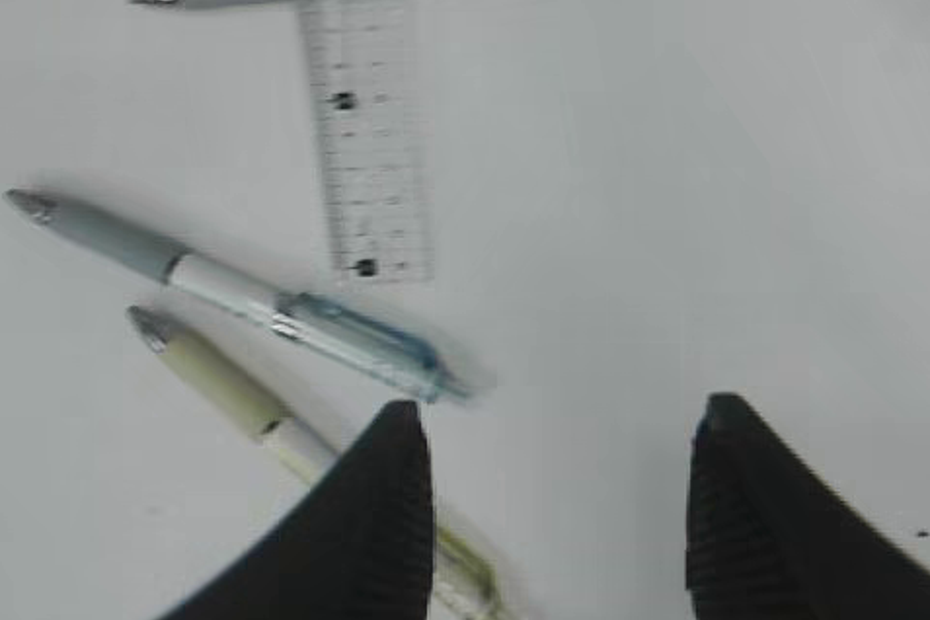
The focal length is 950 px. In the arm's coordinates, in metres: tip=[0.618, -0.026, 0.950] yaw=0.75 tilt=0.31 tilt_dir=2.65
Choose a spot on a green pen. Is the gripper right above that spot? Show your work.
Green pen: at (297, 449)
Where the gripper would land: (600, 236)
Offset right in the picture ≈ -0.088 m
Offset up in the picture ≈ -0.063 m
Picture right, in the arm's axes = (cos(yaw), sin(yaw)) = (cos(0.75), sin(0.75)) = (0.732, 0.682)
Picture up, in the arm's axes = (-sin(yaw), cos(yaw)) = (-0.682, 0.732)
Move = offset right × picture right + offset up × picture up = -0.088 × (0.732, 0.682) + (-0.063) × (-0.682, 0.732) = (-0.021, -0.106) m
Goal = tip + move = (0.618, -0.026) + (-0.021, -0.106) = (0.597, -0.132) m
Length of the move = √((-0.021)² + (-0.106)²) = 0.108 m
Lined up (within 0.02 m)? 0.108 ≥ 0.02, so no
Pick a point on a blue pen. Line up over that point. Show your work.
Blue pen: at (231, 293)
Where the gripper would land: (600, 236)
Offset right in the picture ≈ -0.108 m
Offset up in the picture ≈ -0.017 m
Picture right, in the arm's axes = (cos(yaw), sin(yaw)) = (cos(0.75), sin(0.75)) = (0.732, 0.682)
Picture up, in the arm's axes = (-sin(yaw), cos(yaw)) = (-0.682, 0.732)
Move = offset right × picture right + offset up × picture up = -0.108 × (0.732, 0.682) + (-0.017) × (-0.682, 0.732) = (-0.067, -0.086) m
Goal = tip + move = (0.618, -0.026) + (-0.067, -0.086) = (0.551, -0.112) m
Length of the move = √((-0.067)² + (-0.086)²) = 0.109 m
Already lined up (within 0.02 m)? 0.109 ≥ 0.02, so no
